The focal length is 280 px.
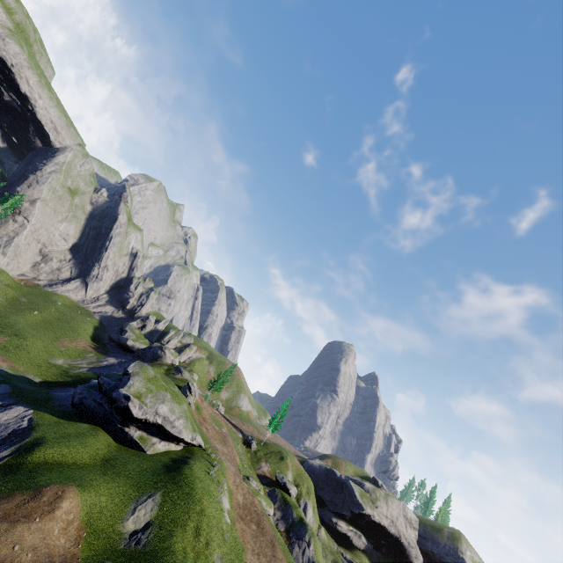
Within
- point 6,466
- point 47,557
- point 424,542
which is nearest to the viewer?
point 47,557

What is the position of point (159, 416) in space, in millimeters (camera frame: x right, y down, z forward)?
(-13918, 15425, 32156)

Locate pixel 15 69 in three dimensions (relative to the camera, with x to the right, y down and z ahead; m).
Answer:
(-62.21, -49.67, 65.81)

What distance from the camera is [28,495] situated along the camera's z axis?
64.6 feet

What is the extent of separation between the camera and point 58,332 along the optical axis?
53906 millimetres

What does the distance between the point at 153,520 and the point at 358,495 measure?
1844 inches

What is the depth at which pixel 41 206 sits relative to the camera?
221ft

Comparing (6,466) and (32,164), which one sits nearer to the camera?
(6,466)

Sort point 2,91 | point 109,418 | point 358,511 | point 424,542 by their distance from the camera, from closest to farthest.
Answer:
point 109,418
point 358,511
point 424,542
point 2,91

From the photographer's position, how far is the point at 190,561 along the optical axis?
20.8 metres

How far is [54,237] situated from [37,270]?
9064 mm

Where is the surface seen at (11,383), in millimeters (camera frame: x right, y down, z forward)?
(-31668, 11933, 33062)

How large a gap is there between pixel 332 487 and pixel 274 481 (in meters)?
17.7

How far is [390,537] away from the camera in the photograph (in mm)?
55438

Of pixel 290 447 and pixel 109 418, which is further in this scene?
pixel 290 447

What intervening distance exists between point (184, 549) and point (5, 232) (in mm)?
72959

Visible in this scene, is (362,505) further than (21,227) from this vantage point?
No

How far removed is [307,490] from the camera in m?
52.6

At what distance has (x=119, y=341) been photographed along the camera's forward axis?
196 ft

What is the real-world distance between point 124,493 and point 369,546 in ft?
181

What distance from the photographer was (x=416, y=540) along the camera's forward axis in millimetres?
57719

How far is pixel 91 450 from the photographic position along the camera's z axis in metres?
26.7

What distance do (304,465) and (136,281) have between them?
209 ft
